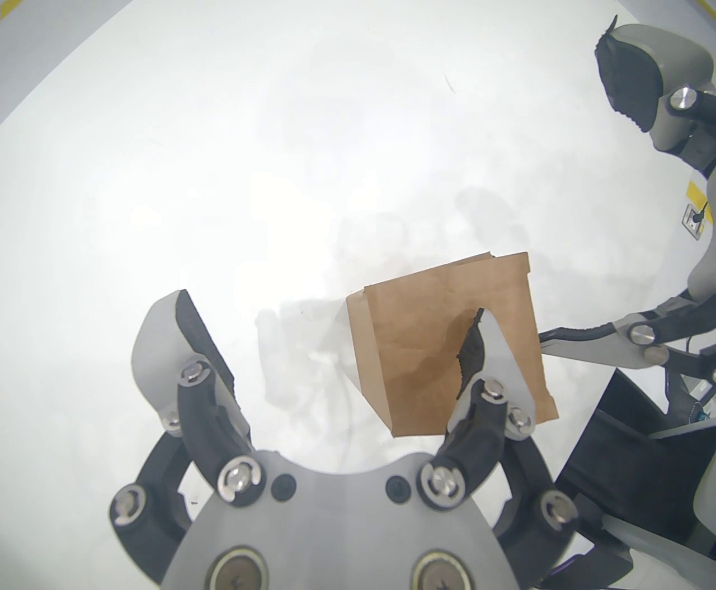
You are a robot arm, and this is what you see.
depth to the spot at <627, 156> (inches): 10.8
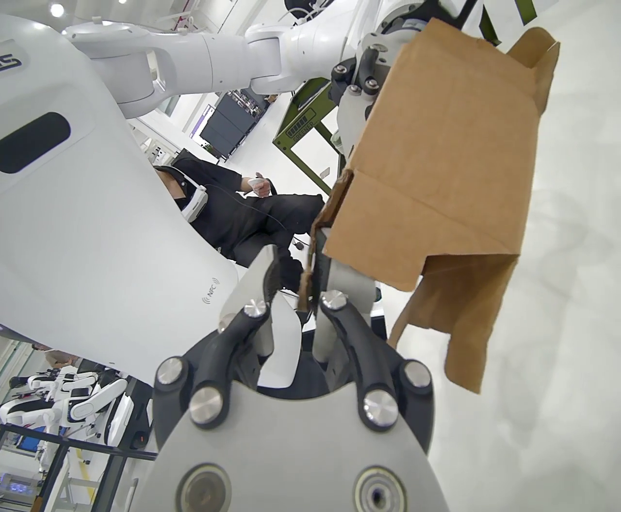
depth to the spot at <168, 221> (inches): 11.5
